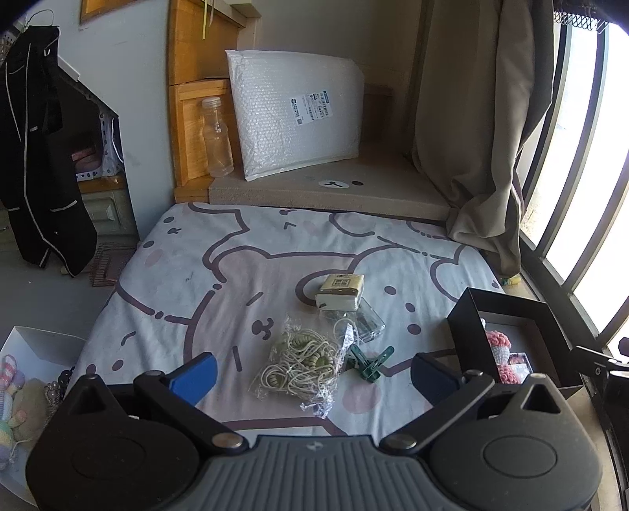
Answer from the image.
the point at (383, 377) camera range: 0.35m
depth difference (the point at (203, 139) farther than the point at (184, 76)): 0.12m
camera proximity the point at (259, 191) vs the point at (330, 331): the point at (330, 331)
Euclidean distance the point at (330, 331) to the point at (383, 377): 0.09m
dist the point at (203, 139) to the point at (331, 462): 0.68m
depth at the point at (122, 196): 0.62m
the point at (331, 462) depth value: 0.05m
